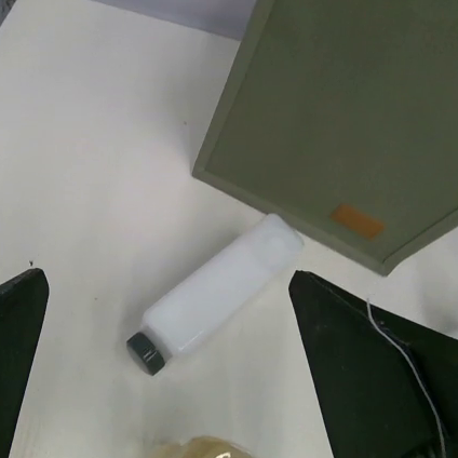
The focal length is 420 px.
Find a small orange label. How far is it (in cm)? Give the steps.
Location: (345, 214)
Edges: (334, 210), (379, 233)
Apparent span = √((379 − 334)² + (233 − 210)²) = 51 px
Real span ≈ 5.5 cm
Depth = focal length × real span ÷ apparent span = 420 × 5.5 ÷ 51 = 45.3 cm
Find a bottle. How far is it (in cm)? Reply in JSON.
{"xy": [177, 324], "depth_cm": 33.7}
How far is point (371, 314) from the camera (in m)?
0.102
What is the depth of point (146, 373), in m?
0.361
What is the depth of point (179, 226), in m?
0.449
